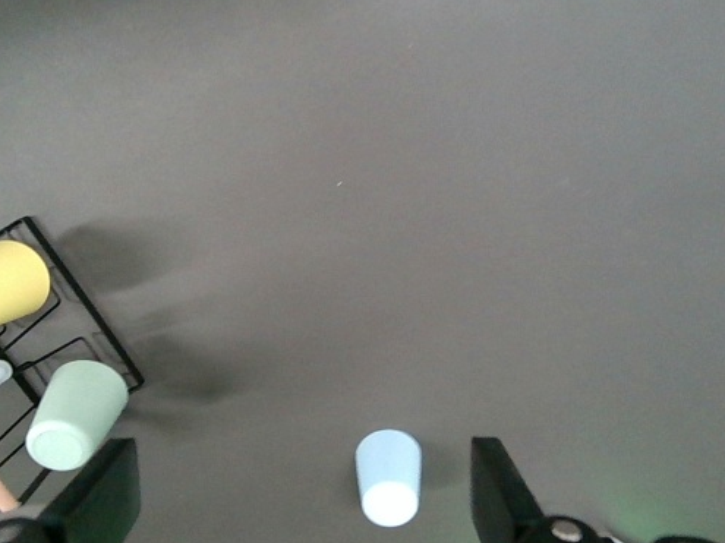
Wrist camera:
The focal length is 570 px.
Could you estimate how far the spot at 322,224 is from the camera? It's roughly 58.8 centimeters from the lens.
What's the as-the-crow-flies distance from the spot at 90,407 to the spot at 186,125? Roughly 28.5 centimeters in a straight line.
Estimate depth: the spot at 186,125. It's 55.3 centimeters away.
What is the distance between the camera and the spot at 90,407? Looks like 50.7 centimeters.
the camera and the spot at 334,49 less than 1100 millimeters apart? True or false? True.
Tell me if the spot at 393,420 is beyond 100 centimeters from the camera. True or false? False.
